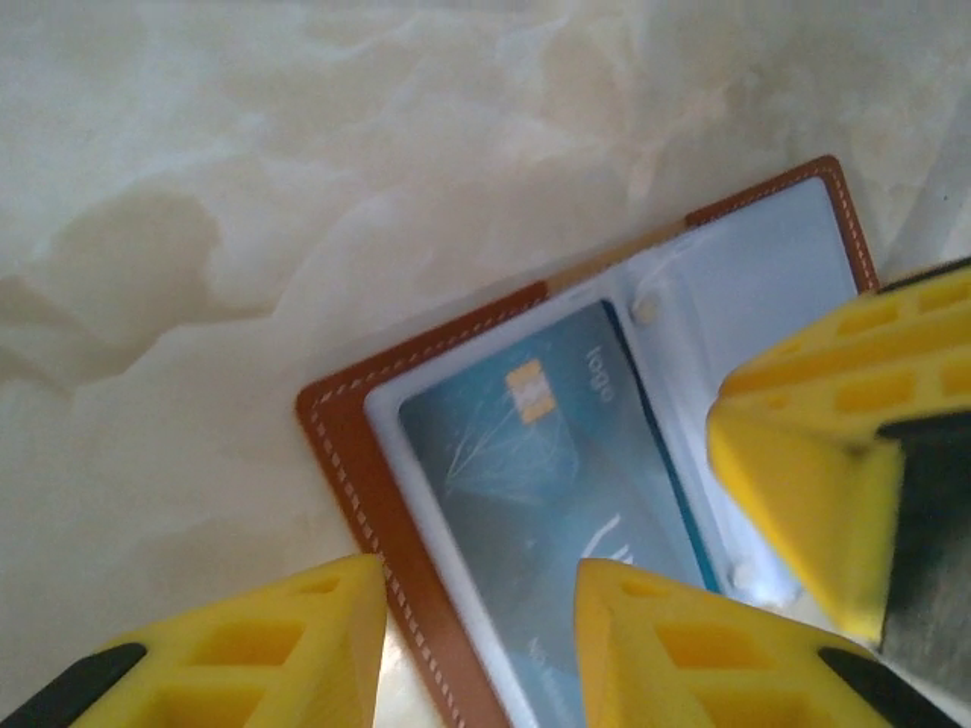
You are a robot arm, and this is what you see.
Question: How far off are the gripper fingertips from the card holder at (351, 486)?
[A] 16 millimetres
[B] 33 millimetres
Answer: [B] 33 millimetres

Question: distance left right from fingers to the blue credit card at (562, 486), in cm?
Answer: right: 1.7 centimetres

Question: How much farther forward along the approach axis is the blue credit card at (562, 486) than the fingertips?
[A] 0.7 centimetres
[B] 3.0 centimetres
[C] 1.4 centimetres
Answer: [B] 3.0 centimetres

